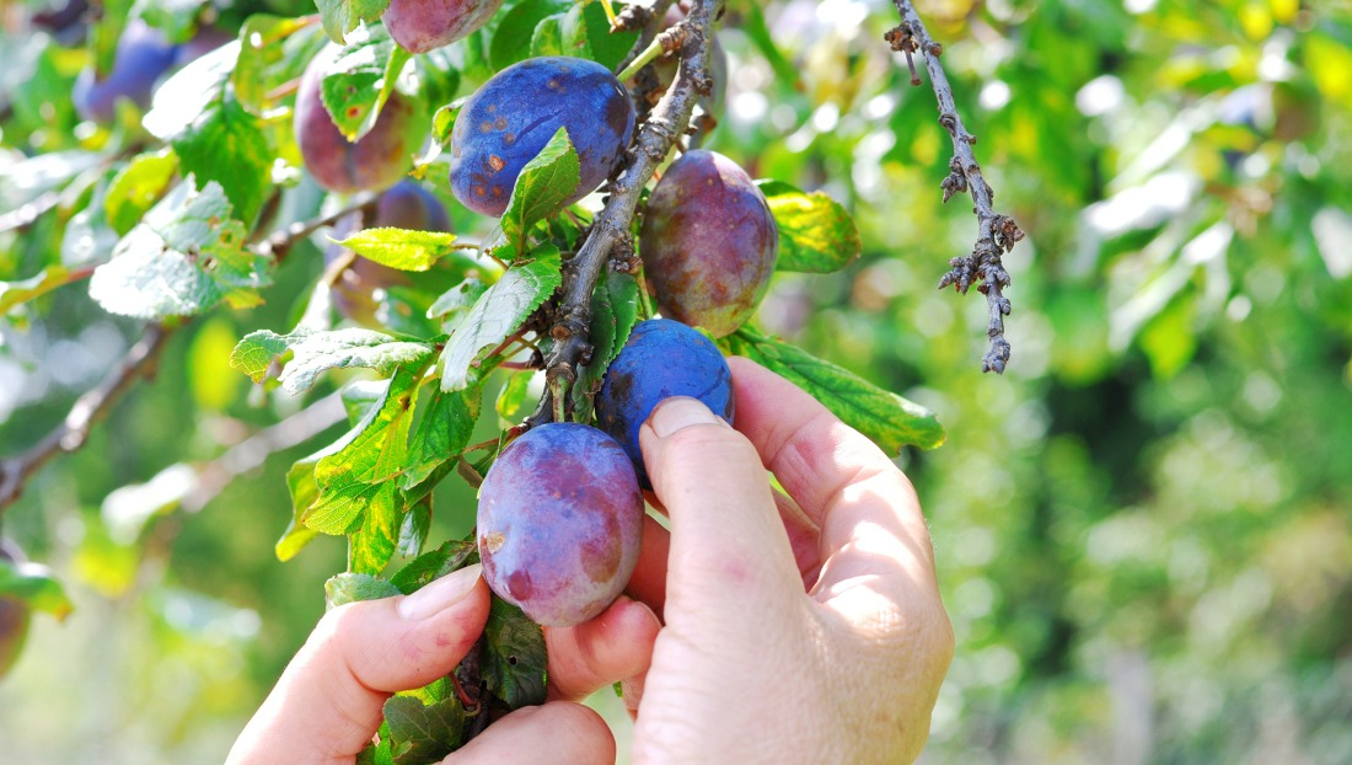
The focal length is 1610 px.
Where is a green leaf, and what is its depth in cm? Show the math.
Pixel: (843, 392)
Endpoints: (728, 336), (938, 444)
Apparent size = √((938 - 728)² + (444 - 336)²) = 236 px
Actual size ≈ 5.7 cm
Distance from the camera = focal length × actual size / apparent size = 1610 × 5.7 / 236 = 38.9 cm
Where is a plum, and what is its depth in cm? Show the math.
Pixel: (562, 523)
Endpoints: (553, 626), (567, 423)
Apparent size = √((567 - 553)² + (626 - 423)²) = 203 px
Actual size ≈ 3.8 cm
Distance from the camera = focal length × actual size / apparent size = 1610 × 3.8 / 203 = 30.1 cm
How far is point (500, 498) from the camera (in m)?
0.300
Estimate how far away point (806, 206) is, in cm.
39.7
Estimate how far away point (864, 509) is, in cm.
34.2
